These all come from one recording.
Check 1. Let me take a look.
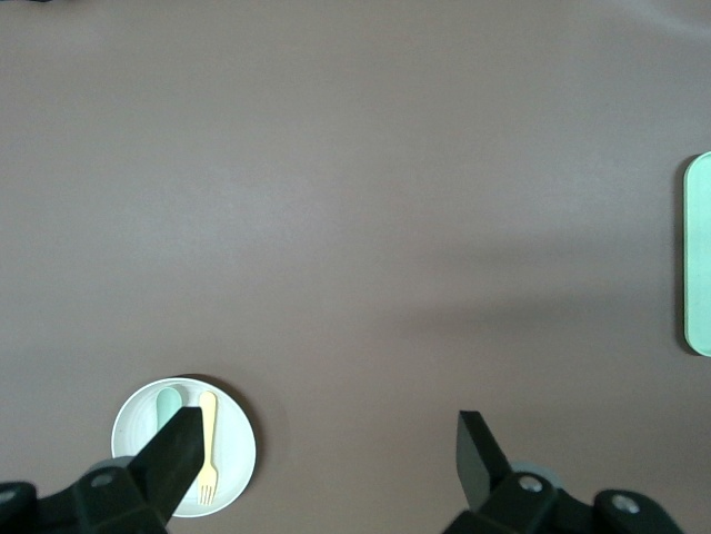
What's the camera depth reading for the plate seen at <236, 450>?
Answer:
0.597 meters
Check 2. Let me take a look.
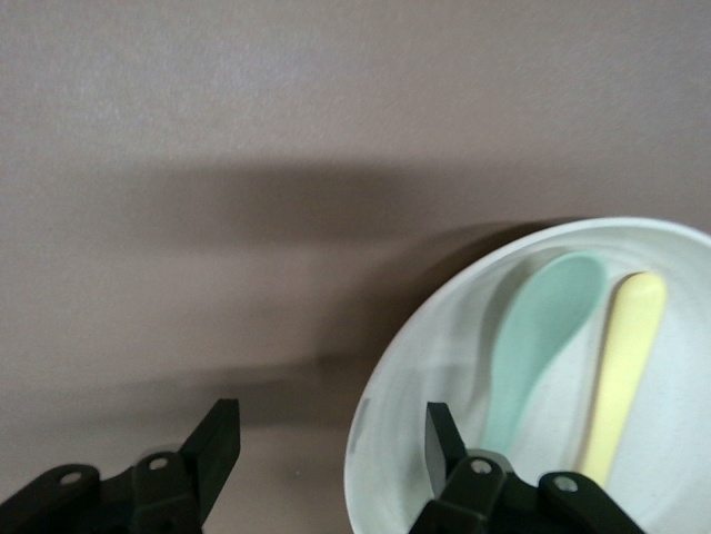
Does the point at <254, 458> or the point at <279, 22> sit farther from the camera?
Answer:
The point at <254, 458>
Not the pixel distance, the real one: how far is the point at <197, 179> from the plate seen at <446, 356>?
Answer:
0.122 meters
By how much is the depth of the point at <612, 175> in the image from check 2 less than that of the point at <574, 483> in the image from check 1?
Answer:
0.407 meters
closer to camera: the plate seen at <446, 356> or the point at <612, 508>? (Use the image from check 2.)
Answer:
The point at <612, 508>
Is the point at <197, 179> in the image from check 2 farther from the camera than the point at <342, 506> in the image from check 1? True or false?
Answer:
False
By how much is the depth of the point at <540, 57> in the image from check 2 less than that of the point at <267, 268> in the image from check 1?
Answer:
0.417 meters
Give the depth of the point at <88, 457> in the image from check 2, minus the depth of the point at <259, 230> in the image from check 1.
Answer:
-0.400 meters
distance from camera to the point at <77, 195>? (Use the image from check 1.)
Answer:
0.577 meters
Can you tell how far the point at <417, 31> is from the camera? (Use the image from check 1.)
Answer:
0.547 meters
